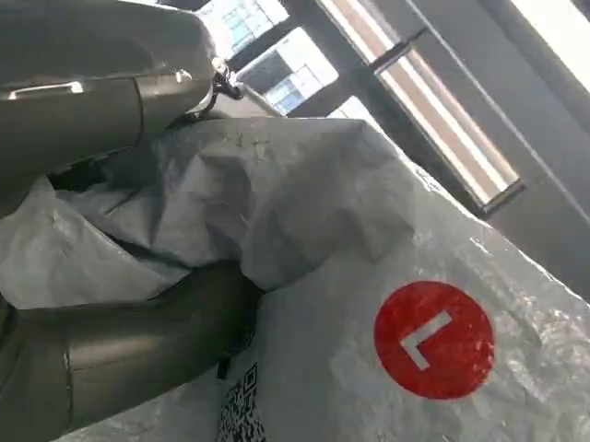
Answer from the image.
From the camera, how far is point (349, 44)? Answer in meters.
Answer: Around 2.399 m.
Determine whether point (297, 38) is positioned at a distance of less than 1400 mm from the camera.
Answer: No.
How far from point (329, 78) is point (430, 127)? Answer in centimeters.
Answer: Around 67.8 cm.
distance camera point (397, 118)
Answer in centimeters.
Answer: Around 238.1 cm.
